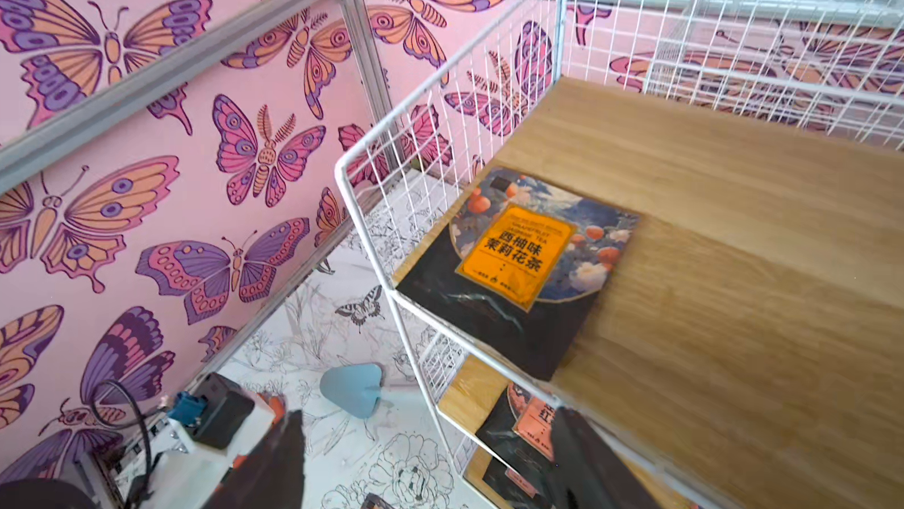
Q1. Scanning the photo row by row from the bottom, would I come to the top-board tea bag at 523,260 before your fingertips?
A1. no

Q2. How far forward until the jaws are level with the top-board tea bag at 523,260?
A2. approximately 85mm

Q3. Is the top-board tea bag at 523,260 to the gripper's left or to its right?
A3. right

